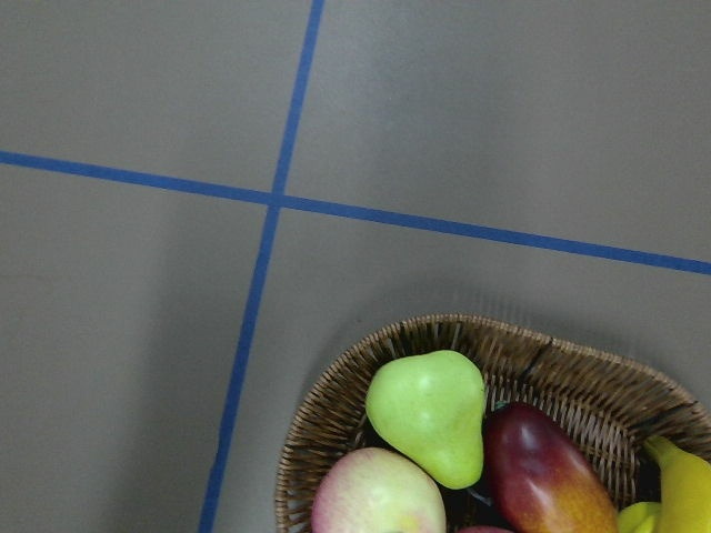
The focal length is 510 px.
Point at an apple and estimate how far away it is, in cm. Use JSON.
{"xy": [372, 493], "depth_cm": 30.0}
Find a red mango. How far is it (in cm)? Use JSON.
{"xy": [544, 472], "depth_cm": 31.4}
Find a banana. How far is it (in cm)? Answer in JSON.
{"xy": [680, 489], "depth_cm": 30.5}
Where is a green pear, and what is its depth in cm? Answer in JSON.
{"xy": [432, 414], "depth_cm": 30.8}
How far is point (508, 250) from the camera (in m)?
0.403
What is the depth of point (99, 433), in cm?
37.3
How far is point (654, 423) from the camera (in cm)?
36.0
